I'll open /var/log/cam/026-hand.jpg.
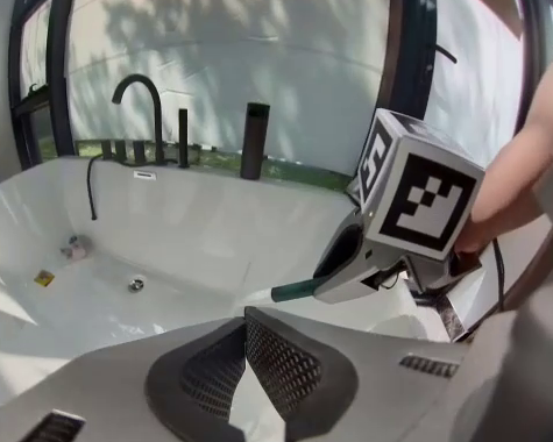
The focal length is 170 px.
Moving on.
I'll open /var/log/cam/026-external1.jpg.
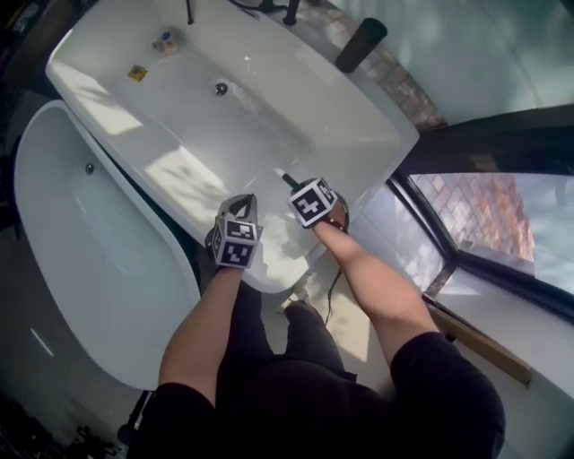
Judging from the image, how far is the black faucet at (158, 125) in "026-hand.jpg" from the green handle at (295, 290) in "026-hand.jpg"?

Approx. 624 millimeters

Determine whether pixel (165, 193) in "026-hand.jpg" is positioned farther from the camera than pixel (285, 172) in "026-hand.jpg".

No

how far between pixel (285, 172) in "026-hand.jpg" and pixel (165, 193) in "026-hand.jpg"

Approx. 436 millimeters

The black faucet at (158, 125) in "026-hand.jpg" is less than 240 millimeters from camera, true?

No

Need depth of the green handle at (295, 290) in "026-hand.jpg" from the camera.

Approx. 208 millimeters

